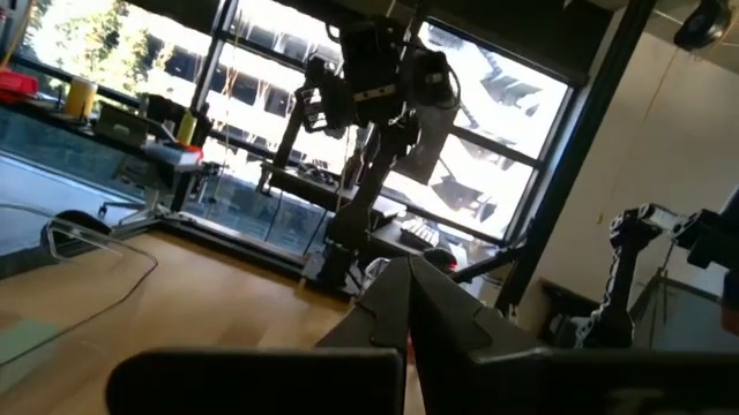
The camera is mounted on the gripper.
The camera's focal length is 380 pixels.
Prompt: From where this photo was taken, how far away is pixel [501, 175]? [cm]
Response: It's 347 cm away.

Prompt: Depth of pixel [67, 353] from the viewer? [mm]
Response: Pixel [67, 353] sits about 354 mm away.

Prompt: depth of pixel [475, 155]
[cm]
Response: Maybe 343 cm.

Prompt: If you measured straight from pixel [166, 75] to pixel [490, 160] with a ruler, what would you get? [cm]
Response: They're about 296 cm apart.

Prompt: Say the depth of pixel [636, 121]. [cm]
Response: I'd estimate 309 cm.

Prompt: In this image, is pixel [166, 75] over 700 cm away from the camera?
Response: No.

